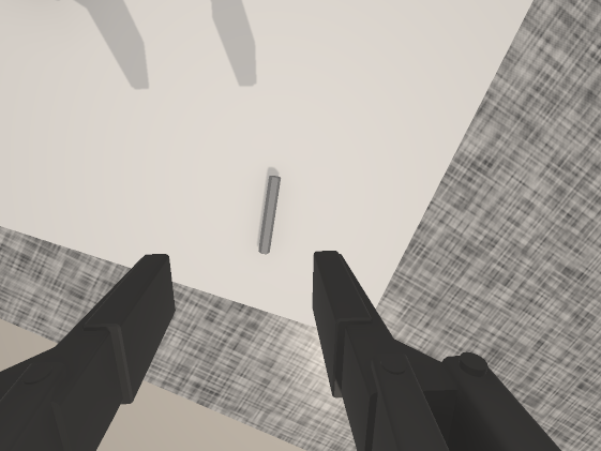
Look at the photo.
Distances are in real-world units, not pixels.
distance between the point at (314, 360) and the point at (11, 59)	11.0 inches.
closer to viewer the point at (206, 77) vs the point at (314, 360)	The point at (206, 77).
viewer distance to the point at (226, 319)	9.2 inches.
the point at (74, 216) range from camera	7.7 inches.
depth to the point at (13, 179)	7.3 inches.
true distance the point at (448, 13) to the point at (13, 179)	11.2 inches.
